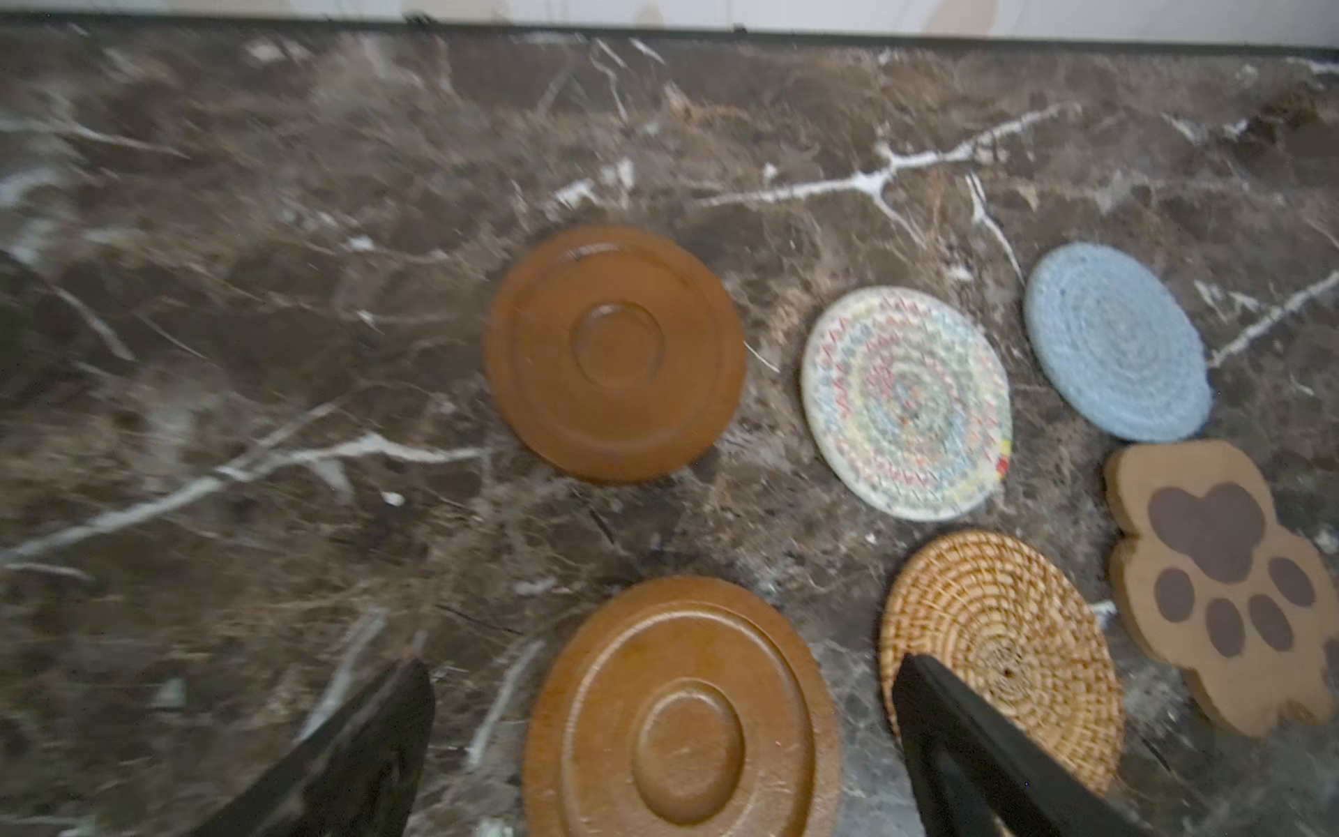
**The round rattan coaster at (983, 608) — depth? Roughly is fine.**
Its depth is about 0.20 m.

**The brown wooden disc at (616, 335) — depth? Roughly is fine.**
Its depth is about 0.20 m.

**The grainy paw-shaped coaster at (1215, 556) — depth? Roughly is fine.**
Its depth is about 0.22 m.

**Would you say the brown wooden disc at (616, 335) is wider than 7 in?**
no

